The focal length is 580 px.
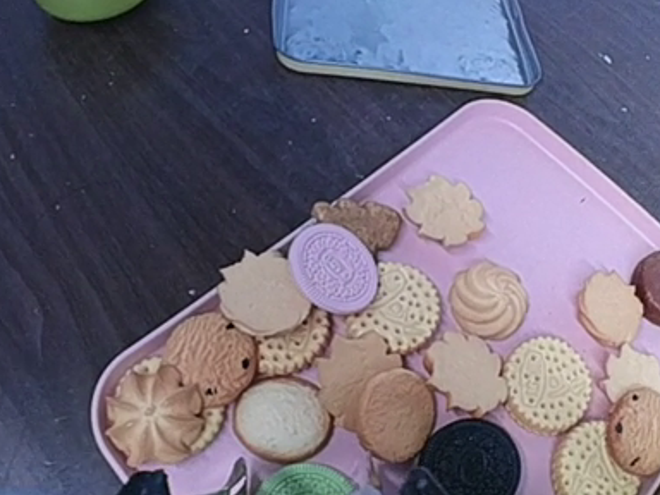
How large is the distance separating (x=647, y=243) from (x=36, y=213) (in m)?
0.353

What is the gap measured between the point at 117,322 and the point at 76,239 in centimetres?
5.4

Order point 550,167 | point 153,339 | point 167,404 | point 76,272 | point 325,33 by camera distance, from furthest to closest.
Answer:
point 325,33
point 550,167
point 76,272
point 153,339
point 167,404

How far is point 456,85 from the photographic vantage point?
369 millimetres

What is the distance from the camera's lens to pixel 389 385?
0.804 feet

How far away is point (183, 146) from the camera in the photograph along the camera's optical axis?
322 millimetres

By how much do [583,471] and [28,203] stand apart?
0.314 m

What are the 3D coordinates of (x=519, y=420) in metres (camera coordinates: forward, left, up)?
(0.256, -0.089, -0.081)

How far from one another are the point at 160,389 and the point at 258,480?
57 mm

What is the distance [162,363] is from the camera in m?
0.244

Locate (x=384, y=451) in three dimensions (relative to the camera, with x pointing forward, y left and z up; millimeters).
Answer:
(235, -24, -85)

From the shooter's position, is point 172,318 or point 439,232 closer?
point 172,318

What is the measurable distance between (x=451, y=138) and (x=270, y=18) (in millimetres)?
155

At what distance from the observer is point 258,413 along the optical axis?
246mm

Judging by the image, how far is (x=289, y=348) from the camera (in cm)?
25.8

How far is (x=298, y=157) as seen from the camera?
328 millimetres

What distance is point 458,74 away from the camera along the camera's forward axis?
374mm

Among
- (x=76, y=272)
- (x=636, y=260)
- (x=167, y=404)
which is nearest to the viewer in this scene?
(x=167, y=404)

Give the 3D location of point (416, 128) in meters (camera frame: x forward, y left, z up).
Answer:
(0.350, -0.054, 0.072)

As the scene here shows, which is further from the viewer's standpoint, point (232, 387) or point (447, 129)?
point (447, 129)

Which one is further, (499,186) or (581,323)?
(499,186)

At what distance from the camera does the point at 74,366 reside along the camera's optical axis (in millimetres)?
252

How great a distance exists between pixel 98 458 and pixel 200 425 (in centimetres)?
5.1
